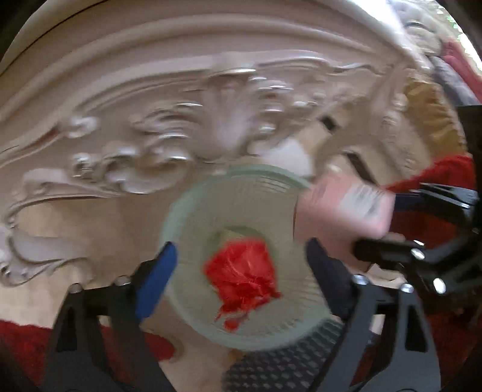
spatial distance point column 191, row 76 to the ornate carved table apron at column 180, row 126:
4.1 centimetres
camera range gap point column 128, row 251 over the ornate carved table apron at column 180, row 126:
26.5 centimetres
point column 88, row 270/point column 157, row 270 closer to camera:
point column 157, row 270
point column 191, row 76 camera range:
8.2 centimetres
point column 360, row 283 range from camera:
6.7 centimetres
